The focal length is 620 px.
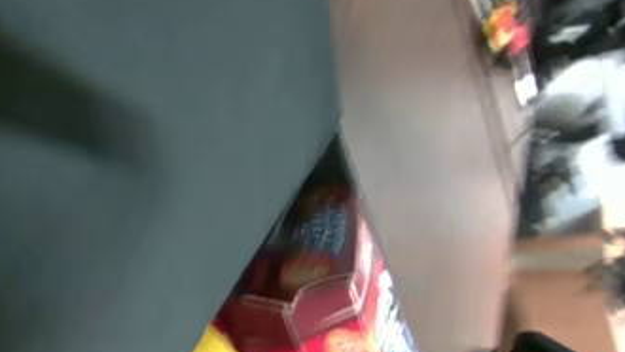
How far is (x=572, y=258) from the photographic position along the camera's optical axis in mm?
3472

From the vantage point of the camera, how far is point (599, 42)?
1.489 metres

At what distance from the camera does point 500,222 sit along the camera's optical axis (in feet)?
3.043

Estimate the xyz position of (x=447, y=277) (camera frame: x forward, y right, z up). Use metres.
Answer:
(0.665, 0.134, -0.103)

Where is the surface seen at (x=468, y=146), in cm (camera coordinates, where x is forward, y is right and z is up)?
(81.8, 19.3, 3.8)

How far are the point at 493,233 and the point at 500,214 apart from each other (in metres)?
0.065

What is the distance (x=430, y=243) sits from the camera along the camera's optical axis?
2.064ft

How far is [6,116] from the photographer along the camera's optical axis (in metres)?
0.129

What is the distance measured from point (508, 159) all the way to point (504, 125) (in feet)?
0.197

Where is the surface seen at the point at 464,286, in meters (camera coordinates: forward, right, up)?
(0.719, 0.163, -0.121)

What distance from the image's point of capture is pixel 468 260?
74.3 cm

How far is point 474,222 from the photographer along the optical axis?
2.604 feet

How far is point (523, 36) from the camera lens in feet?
4.006

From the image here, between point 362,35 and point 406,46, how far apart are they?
11.8 centimetres

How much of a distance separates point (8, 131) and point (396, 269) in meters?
0.437

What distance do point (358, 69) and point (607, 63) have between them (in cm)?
121.4

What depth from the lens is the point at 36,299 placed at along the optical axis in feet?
0.414
